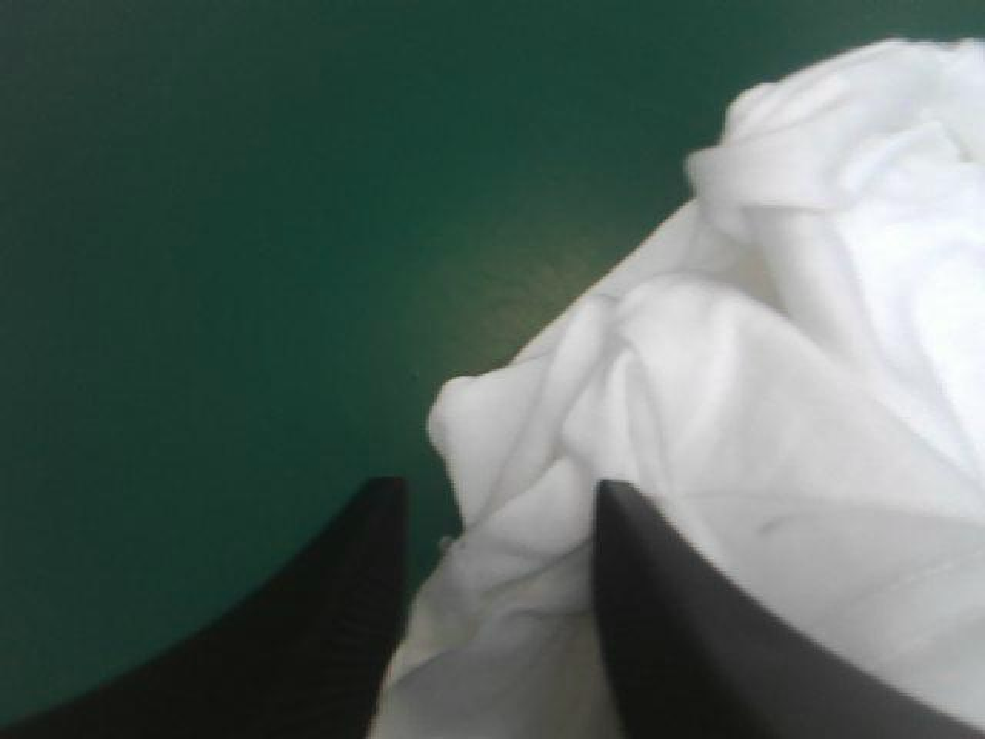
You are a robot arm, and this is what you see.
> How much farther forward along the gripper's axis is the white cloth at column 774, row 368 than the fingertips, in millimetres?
10 millimetres from the fingertips.
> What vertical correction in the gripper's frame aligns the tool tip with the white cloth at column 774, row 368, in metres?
Shift 0.025 metres up.
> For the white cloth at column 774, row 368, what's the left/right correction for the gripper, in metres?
It's 0.044 metres to the right.
